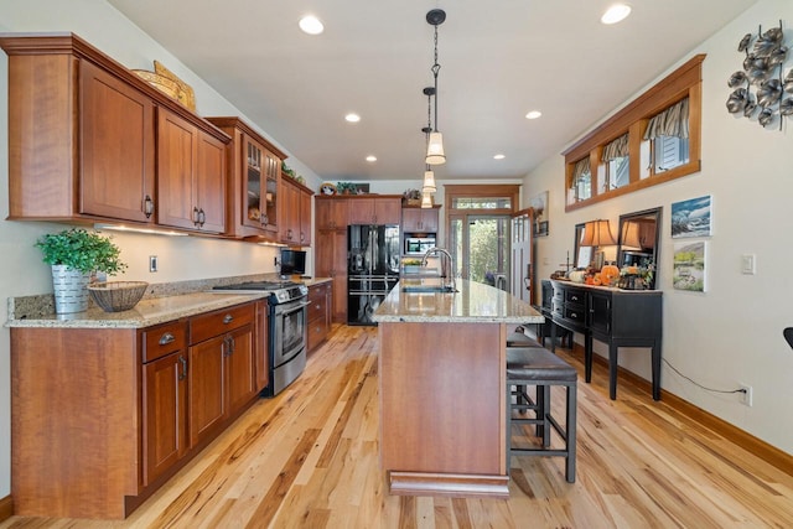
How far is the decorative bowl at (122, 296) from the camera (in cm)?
174.0
